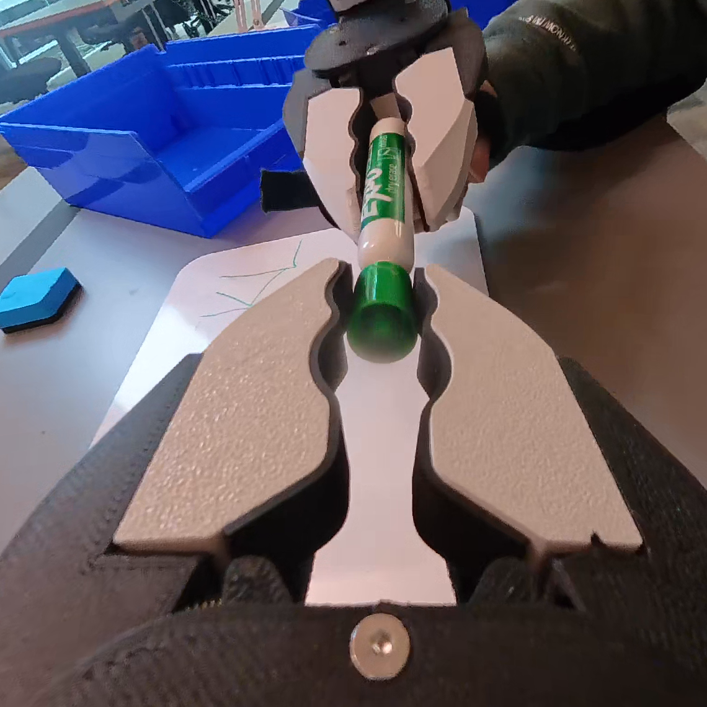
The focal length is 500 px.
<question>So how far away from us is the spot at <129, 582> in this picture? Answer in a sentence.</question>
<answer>Its depth is about 6.4 cm.</answer>
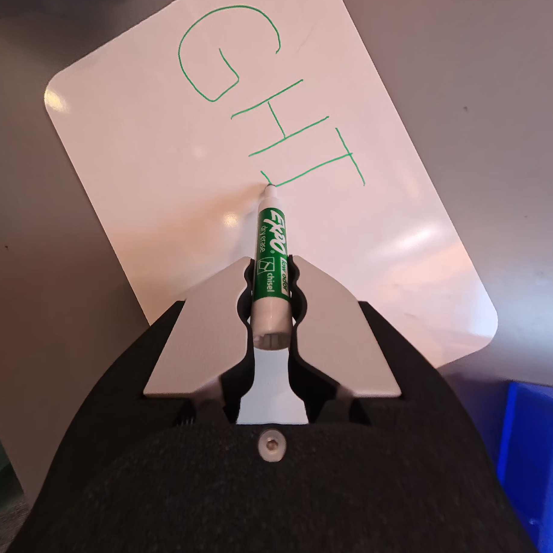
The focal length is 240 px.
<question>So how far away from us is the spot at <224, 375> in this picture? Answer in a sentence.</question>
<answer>Its depth is about 6.7 cm.</answer>
